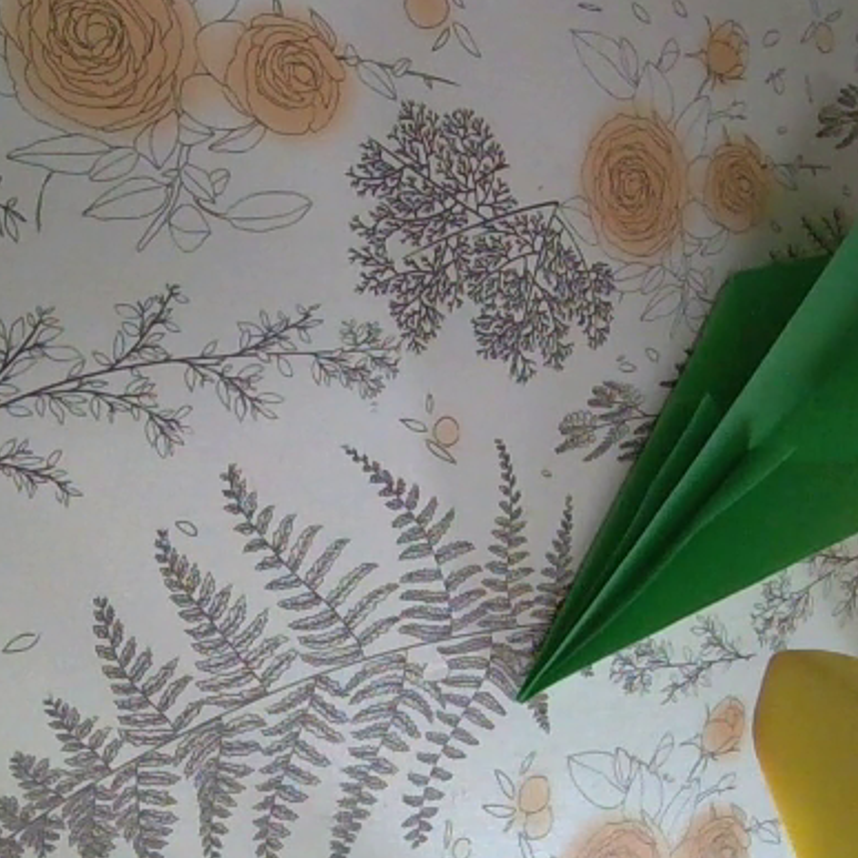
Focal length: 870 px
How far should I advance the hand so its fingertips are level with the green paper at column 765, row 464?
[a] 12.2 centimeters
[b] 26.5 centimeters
[a]
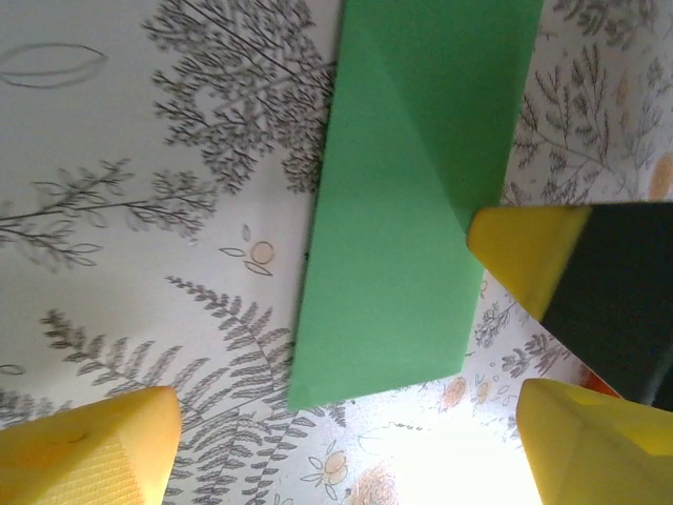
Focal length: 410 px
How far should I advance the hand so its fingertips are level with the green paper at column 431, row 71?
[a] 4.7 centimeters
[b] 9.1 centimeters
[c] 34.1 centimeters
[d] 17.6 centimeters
[b]
